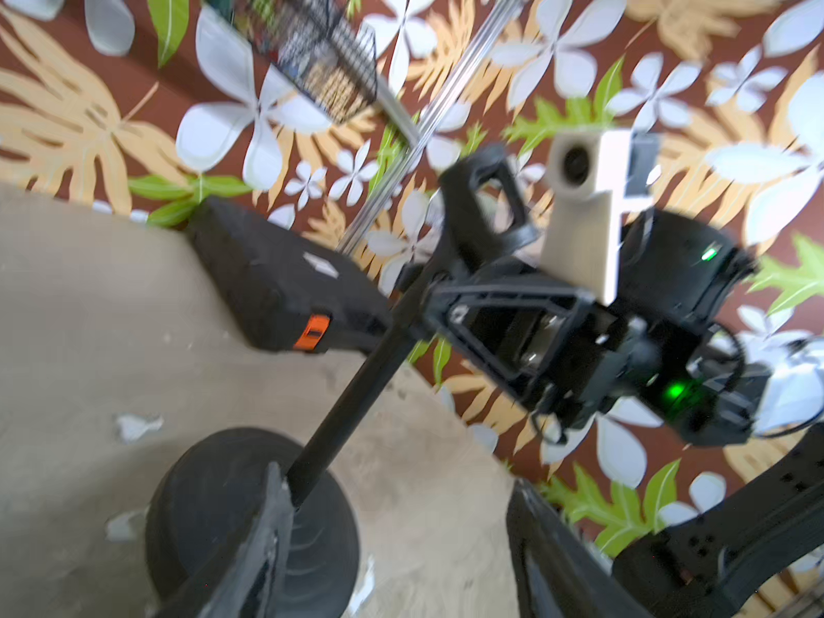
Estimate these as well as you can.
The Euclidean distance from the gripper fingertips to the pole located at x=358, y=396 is 86 mm.
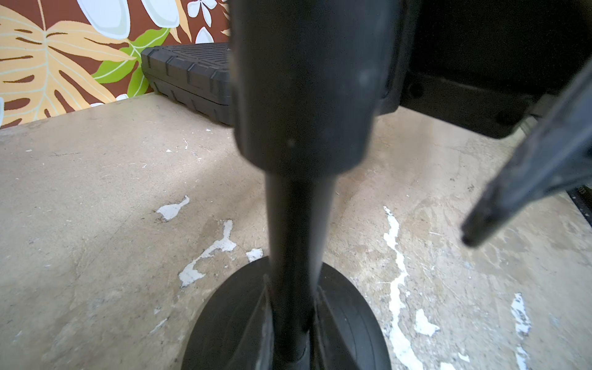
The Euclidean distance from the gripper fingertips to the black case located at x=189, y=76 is 354 mm.
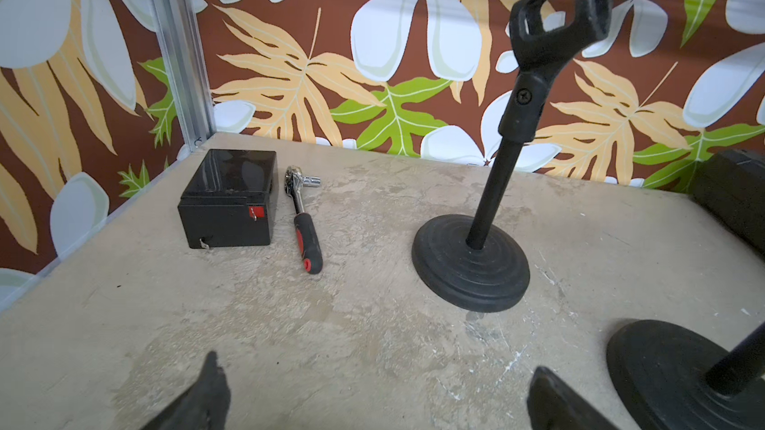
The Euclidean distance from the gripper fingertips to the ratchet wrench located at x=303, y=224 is 215 mm.
